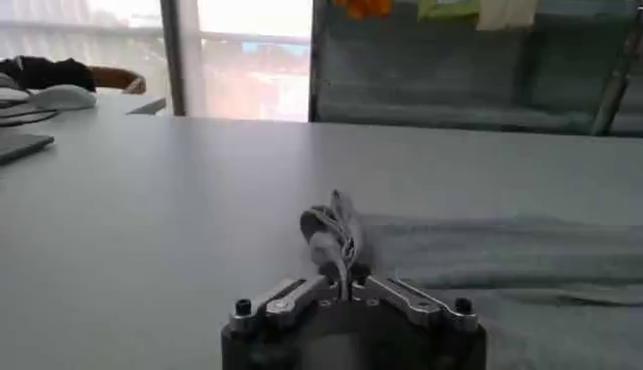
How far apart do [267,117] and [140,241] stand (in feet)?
5.142

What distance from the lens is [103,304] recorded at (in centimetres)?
18.9

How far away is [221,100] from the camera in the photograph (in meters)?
1.726

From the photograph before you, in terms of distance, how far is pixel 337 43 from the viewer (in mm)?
1414

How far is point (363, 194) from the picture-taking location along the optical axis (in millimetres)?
346

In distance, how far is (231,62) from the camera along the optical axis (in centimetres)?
165.2

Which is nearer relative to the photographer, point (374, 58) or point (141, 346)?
point (141, 346)

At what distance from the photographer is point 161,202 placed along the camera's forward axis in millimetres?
305

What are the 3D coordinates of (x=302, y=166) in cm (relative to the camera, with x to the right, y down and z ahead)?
(-2.4, -2.8, 41.0)

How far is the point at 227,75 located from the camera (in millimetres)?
1677

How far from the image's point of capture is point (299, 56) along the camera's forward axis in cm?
162.0

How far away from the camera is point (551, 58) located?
133.3cm

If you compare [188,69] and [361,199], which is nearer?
[361,199]

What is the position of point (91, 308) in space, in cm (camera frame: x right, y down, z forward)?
(-13.1, 6.7, 18.6)

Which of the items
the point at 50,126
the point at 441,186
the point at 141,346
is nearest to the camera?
the point at 141,346

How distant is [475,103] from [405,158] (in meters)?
1.015

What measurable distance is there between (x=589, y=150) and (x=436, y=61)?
3.338ft

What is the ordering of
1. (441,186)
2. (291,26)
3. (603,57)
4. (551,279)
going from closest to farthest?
(551,279), (441,186), (603,57), (291,26)

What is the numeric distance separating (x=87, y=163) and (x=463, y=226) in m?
0.406

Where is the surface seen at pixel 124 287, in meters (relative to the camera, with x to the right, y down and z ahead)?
(-0.122, 0.060, 0.203)

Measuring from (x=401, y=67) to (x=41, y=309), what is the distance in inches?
58.95

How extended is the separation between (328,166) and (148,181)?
202 mm

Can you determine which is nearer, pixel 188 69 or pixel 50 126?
pixel 50 126
